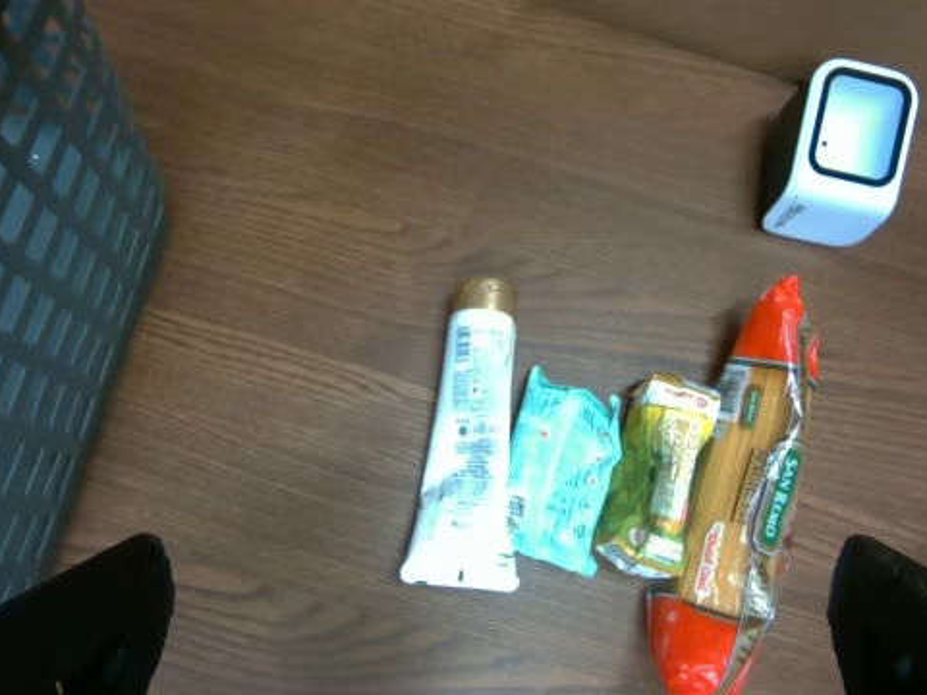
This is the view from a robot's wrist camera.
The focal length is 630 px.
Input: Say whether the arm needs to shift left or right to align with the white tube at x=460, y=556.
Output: left
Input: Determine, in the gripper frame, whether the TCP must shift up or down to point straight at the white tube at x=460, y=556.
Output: down
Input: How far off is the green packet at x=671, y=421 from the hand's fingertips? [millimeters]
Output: 356
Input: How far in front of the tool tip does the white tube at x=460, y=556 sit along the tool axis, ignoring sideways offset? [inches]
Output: 9.3
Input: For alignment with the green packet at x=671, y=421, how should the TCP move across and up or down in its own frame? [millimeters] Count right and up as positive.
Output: (123, -161)
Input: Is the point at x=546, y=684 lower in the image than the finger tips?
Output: yes
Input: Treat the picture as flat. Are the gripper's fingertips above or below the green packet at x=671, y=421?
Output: below
